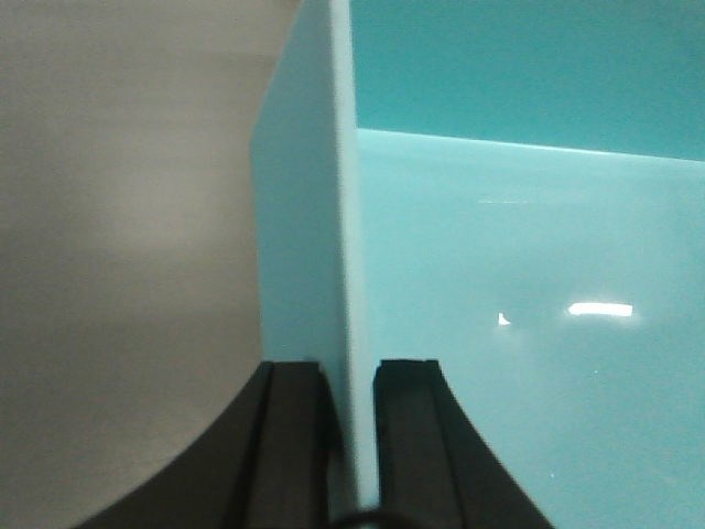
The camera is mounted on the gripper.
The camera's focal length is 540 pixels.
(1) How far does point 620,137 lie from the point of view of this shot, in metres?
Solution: roughly 0.259 m
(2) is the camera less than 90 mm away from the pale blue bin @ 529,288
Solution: no
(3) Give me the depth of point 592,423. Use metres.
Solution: roughly 0.225 m
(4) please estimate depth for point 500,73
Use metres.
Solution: roughly 0.222 m
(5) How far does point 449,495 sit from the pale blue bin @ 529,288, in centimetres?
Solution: roughly 17.8 cm
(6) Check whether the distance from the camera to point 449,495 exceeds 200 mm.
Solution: no
